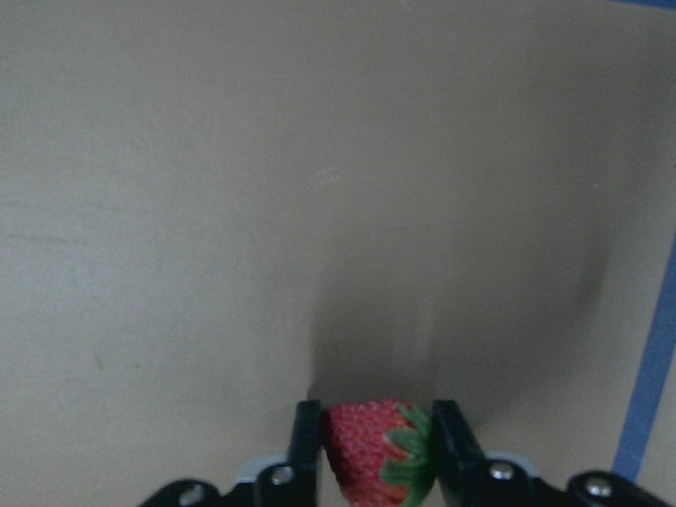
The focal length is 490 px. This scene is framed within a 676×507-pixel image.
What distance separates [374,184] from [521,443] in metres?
0.098

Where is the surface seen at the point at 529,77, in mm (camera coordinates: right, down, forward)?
(52, -49, 134)

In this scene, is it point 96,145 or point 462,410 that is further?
point 462,410

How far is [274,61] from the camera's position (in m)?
0.131

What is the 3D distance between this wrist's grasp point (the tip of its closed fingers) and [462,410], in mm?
29

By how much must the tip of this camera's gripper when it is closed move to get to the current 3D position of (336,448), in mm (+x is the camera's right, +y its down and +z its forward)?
(-13, -6, -29)

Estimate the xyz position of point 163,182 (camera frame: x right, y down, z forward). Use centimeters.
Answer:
(-4.9, -2.1, 13.7)

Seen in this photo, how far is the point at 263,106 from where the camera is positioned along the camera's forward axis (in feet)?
0.438

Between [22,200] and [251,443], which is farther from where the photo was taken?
[251,443]

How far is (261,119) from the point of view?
134 mm

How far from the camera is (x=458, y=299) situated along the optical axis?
148 millimetres

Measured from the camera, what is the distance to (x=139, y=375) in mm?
150

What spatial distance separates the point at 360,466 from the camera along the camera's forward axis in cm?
12.5

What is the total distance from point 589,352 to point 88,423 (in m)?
0.159

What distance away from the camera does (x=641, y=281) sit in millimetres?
149

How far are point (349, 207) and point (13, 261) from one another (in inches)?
3.86

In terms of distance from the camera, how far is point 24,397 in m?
0.150

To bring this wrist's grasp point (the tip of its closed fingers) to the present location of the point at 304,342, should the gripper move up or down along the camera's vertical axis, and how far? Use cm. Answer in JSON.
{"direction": "up", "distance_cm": 3.1}

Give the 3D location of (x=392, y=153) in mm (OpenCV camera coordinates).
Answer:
(15, -29, 138)

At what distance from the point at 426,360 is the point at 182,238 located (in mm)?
82

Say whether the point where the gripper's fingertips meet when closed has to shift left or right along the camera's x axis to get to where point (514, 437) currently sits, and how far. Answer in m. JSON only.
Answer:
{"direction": "right", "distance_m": 0.045}

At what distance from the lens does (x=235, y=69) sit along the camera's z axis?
131 millimetres

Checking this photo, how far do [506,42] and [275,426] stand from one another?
0.432 feet

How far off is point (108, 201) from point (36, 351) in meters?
0.052
